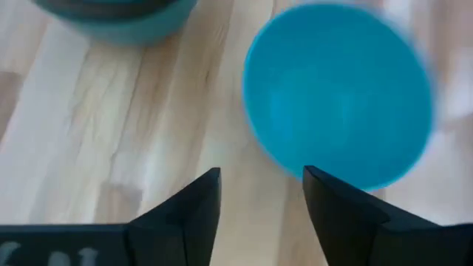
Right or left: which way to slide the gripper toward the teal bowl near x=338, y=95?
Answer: Right.
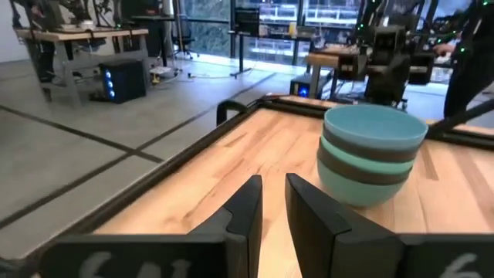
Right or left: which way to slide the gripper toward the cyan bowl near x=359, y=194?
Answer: Right.
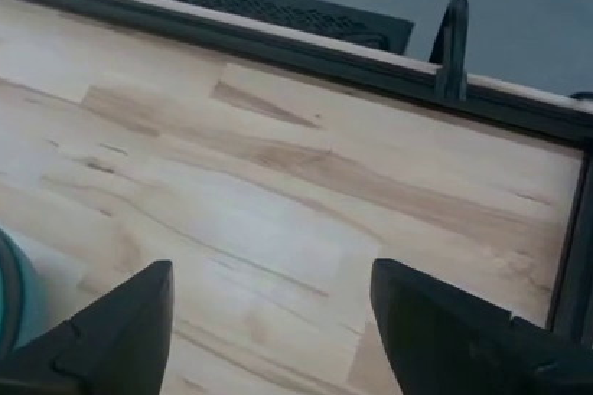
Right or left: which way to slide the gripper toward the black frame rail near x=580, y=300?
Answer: Right.
